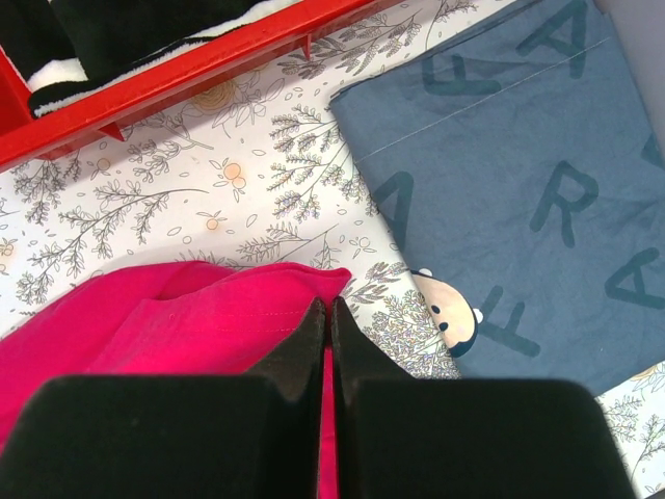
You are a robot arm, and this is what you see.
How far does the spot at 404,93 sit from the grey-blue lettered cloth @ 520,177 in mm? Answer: About 102 millimetres apart.
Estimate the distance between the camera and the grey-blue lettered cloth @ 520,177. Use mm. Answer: I'd say 291 millimetres.
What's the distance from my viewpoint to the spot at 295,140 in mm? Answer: 307 millimetres, roughly.
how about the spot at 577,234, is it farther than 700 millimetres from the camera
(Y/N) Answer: N
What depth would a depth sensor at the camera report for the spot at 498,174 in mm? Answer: About 288 millimetres from the camera.
